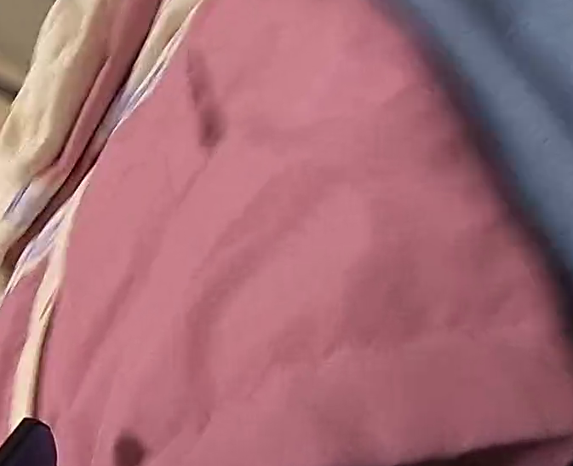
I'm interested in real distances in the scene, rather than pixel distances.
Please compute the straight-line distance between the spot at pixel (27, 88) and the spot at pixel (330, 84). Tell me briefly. Estimated: 508 millimeters.
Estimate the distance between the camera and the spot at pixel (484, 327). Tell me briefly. It's roughly 83 millimeters from the lens.
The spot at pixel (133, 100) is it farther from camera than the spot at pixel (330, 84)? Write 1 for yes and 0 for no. 1
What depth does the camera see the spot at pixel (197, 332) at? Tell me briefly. I'd say 128 millimeters.
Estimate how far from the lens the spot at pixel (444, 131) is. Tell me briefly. 100 millimeters or so.
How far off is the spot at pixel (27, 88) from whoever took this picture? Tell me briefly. 518 millimeters from the camera.
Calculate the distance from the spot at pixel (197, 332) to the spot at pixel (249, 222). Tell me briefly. Roughly 30 millimeters.
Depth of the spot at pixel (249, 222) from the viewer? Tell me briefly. Roughly 130 millimeters.
